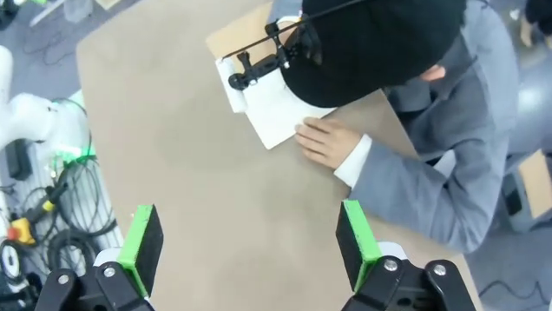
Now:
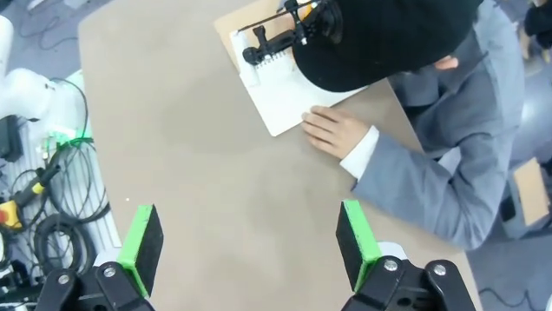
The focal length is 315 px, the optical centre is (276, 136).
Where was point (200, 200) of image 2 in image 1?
[201, 213]
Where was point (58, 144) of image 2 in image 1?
[65, 163]
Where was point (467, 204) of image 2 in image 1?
[462, 209]
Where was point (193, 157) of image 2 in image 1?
[193, 172]
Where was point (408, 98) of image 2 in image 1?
[402, 103]
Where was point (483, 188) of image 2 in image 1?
[478, 193]
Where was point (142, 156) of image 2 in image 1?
[144, 173]
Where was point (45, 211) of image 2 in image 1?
[56, 227]
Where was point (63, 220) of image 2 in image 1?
[74, 234]
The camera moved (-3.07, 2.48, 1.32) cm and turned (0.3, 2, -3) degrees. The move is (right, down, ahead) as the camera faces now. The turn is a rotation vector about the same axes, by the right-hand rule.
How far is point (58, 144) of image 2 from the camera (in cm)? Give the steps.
Same point in image 1: (65, 163)
Lens distortion: too large to triangulate
Depth ≈ 69.8 cm
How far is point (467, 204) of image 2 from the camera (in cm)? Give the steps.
Same point in image 1: (462, 209)
Lens distortion: too large to triangulate
Depth ≈ 44.6 cm
